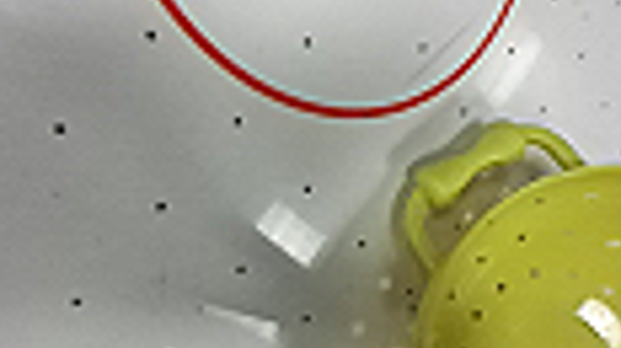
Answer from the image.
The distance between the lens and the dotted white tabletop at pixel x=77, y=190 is 124 mm.
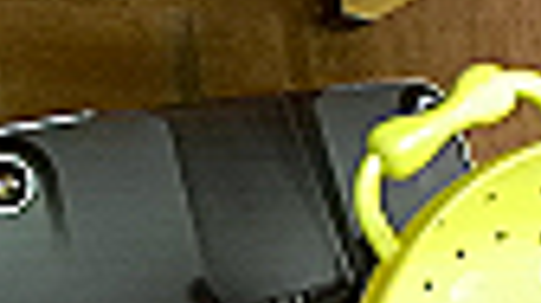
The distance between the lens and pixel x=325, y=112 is 716 mm.
